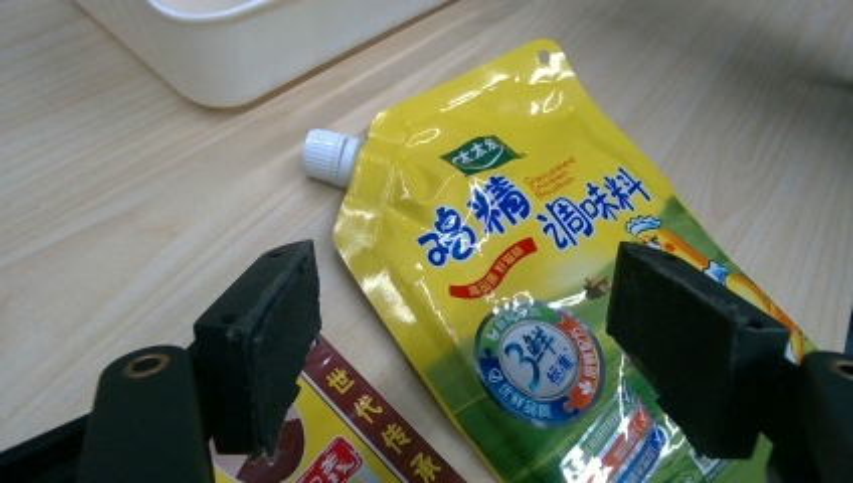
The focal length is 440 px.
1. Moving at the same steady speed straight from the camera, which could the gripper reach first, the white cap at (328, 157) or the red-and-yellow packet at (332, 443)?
The red-and-yellow packet
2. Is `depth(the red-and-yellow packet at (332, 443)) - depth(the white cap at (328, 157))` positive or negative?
Negative
